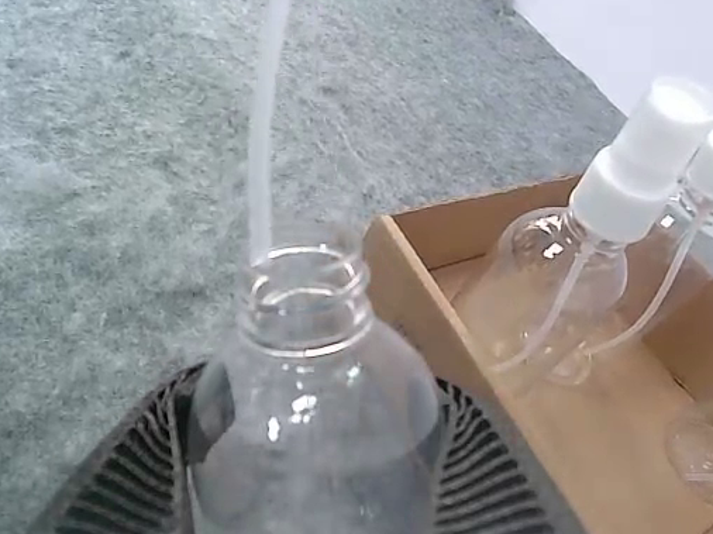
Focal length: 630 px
[request] What is the depth value of point 90,505?
a. 138 millimetres b. 86 millimetres
[reply] b
[request] What depth would a depth sensor at the camera report for point 140,452?
a. 45 millimetres b. 98 millimetres
[reply] b
[request] what is distance between point 396,86 and point 512,475
a. 397 millimetres b. 824 millimetres
[reply] a
[request] Say how far point 336,72 is from point 693,509.
a. 334 millimetres b. 629 millimetres
[reply] a
[request] What's the spatial distance between point 140,452 and point 90,505?
a. 12 millimetres b. 26 millimetres
[reply] a
[request] Point 693,509 — depth?
a. 306 millimetres b. 1209 millimetres c. 154 millimetres d. 608 millimetres
[reply] a
[request] What's the z-distance of point 55,234 from the camera?
a. 1199 millimetres b. 574 millimetres c. 275 millimetres d. 131 millimetres
[reply] c
[request] Tell me if point 336,72 is beyond 700 millimetres from the camera.
a. Yes b. No
[reply] b
